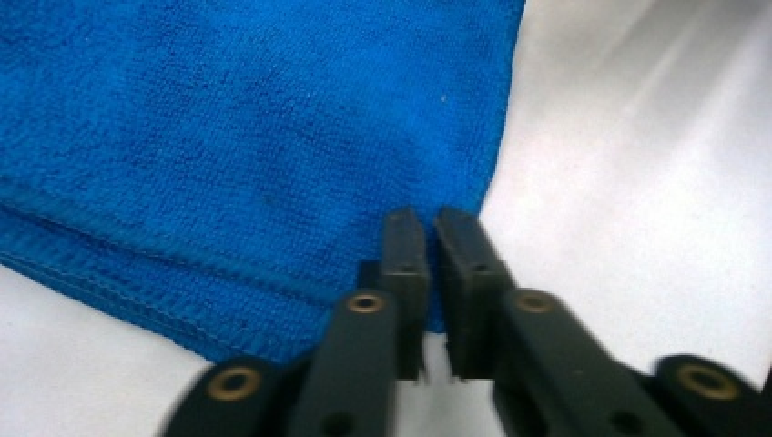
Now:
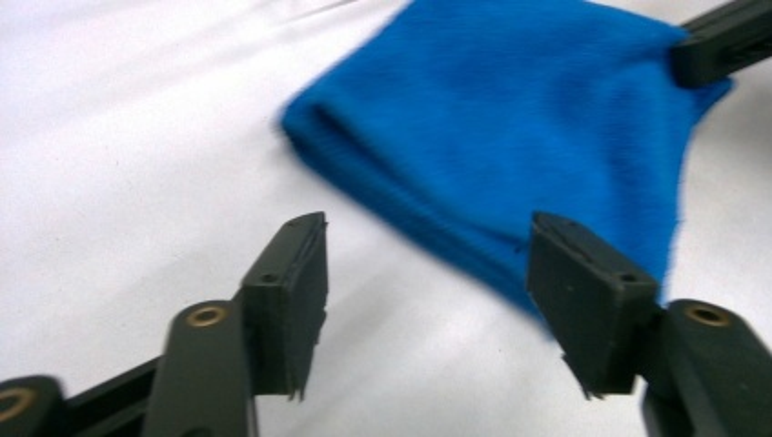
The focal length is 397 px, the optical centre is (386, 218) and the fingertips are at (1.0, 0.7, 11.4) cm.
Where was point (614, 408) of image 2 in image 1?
[470, 401]
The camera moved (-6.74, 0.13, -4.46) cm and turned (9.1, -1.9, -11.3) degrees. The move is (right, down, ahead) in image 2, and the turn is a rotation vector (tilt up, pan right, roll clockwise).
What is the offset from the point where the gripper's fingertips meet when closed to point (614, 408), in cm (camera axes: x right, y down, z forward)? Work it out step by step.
In image 1: (470, 401)
Lens distortion: small
Without the rotation = (470, 401) rotated by (-9.1, 1.9, 11.3) degrees = (445, 502)
Shift in x = 445 − 614 = -169 px
Pixels from centre = 445 − 386 = 59 px
Depth = (focal length × move right − pixels from centre × move ahead) / shift = (397 × (-6.74) − 59 × (-4.46)) / (-169) = (-2675.78 − (-263.14)) / (-169) = -2412.64 / (-169) = 14.3 cm
Right of the camera = (x − centre x) × depth / focal length = (614 − 386) × 14.3 / 397 = 8.2 cm
Down from the camera = (y − centre y) × depth / focal length = (408 − 218) × 14.3 / 397 = 6.8 cm
From the fingertips = (right, down, depth) − fingertips = (8.2, 6.8, 14.3) − (1.0, 0.7, 11.4) = (7.2, 6.1, 2.9) cm
Between the fingers? no
